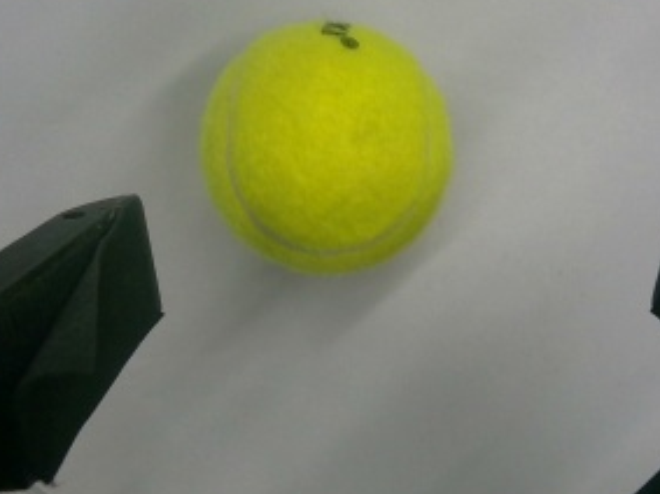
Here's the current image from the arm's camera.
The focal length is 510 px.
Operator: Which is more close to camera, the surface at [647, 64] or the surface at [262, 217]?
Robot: The surface at [262, 217]
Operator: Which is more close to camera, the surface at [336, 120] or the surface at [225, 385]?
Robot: The surface at [336, 120]
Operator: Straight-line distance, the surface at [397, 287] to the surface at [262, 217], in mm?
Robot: Approx. 77 mm
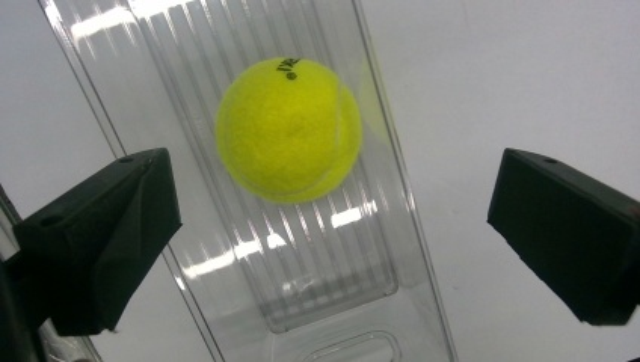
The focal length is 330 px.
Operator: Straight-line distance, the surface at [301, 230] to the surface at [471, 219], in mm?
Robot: Approx. 113 mm
